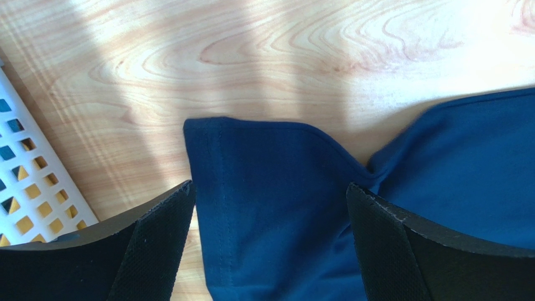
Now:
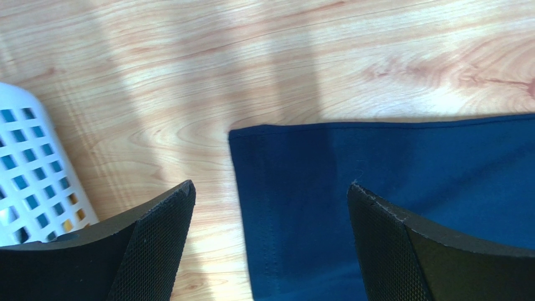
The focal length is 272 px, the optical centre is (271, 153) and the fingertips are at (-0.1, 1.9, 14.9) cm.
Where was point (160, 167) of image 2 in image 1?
[128, 107]
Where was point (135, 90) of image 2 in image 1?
[87, 10]
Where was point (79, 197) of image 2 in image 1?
[42, 148]
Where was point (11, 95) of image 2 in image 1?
out of view
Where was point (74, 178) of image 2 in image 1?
[34, 128]
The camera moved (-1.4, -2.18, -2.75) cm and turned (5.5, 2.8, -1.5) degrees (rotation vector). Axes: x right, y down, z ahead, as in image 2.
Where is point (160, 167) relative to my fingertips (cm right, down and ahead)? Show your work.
Same point in image 1: (128, 107)
Lens distortion: small
Without the rotation = (128, 107) rotated by (-5.5, -2.8, 1.5) degrees = (113, 129)
Shift in x = 113 - 160 = -47 px
Pixels from centre = 113 - 271 = -158 px
Depth = (focal length * move right - pixels from centre * move ahead) / shift = (272 * (-1.4) - (-158) * (-2.75)) / (-47) = (-380.8 - 434.5) / (-47) = -815.3 / (-47) = 17.3 cm
Right of the camera = (x - centre x) * depth / focal length = (160 - 271) * 17.3 / 272 = -7.1 cm
Down from the camera = (y - centre y) * depth / focal length = (167 - 153) * 17.3 / 272 = 0.9 cm
Offset = (right, down, depth) - fingertips = (-7.1, 0.9, 17.3) - (-0.1, 1.9, 14.9) = (-7.0, -1.0, 2.4) cm
Would closing now pinch that exact spot? no
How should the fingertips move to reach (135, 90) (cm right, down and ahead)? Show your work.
Same point in image 1: (87, 10)
Lens distortion: small
Without the rotation = (87, 10) rotated by (-5.5, -2.8, 1.5) degrees = (80, 33)
Shift in y = 33 - 90 = -57 px
Pixels from centre = 33 - 153 = -120 px
Depth = (focal length * move down - pixels from centre * move ahead) / shift = (272 * (-2.18) - (-120) * (-2.75)) / (-57) = (-592.96 - 330) / (-57) = -922.96 / (-57) = 16.2 cm
Right of the camera = (x - centre x) * depth / focal length = (135 - 271) * 16.2 / 272 = -8.1 cm
Down from the camera = (y - centre y) * depth / focal length = (90 - 153) * 16.2 / 272 = -3.8 cm
Offset = (right, down, depth) - fingertips = (-8.1, -3.8, 16.2) - (-0.1, 1.9, 14.9) = (-8.0, -5.7, 1.3) cm
Would closing now pinch that exact spot? no
